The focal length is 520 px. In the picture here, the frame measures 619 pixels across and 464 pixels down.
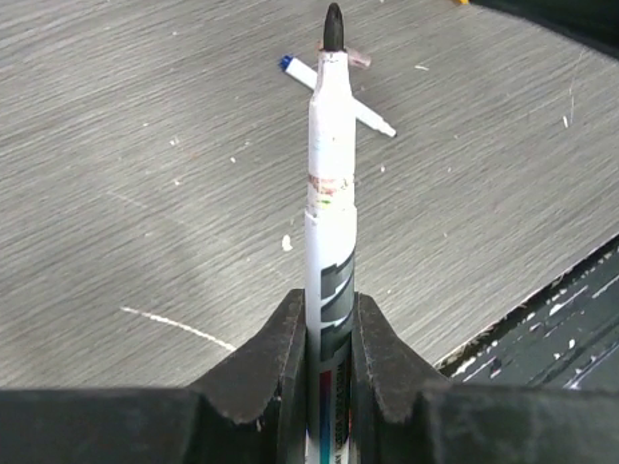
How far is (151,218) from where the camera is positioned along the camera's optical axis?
0.289 m

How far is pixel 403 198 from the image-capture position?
0.337 metres

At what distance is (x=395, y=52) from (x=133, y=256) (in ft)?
0.684

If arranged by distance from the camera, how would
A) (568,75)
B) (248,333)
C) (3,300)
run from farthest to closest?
1. (568,75)
2. (248,333)
3. (3,300)

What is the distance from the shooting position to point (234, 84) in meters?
0.310

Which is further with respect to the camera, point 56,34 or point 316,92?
point 56,34

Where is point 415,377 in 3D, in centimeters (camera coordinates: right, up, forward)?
(1.7, -2.4, 8.5)

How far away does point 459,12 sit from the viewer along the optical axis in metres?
0.363

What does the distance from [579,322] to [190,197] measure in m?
0.288

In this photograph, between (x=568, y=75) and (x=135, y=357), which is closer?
(x=135, y=357)

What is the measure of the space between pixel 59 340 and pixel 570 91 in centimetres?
38.2

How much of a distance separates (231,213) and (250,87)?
76 mm

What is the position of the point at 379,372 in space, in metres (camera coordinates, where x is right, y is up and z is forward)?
(0.012, -0.024, 0.087)

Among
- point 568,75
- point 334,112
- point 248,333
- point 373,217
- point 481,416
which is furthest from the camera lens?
point 568,75

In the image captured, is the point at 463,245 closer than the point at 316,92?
No

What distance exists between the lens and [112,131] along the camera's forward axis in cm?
28.7

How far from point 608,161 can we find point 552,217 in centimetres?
7.4

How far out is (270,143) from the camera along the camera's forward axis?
0.313m

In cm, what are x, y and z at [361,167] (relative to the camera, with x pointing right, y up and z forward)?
(3.3, 4.0, 33.0)

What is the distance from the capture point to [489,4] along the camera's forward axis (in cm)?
20.4

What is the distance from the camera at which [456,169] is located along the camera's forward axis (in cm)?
35.1

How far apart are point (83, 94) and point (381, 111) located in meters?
0.175

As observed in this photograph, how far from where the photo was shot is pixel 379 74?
33.9 centimetres
